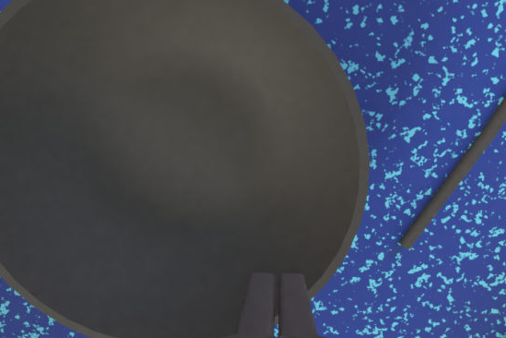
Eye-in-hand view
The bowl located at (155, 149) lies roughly 83 millimetres from the fingertips.
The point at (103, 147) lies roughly 94 millimetres from the fingertips.
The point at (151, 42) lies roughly 96 millimetres from the fingertips.
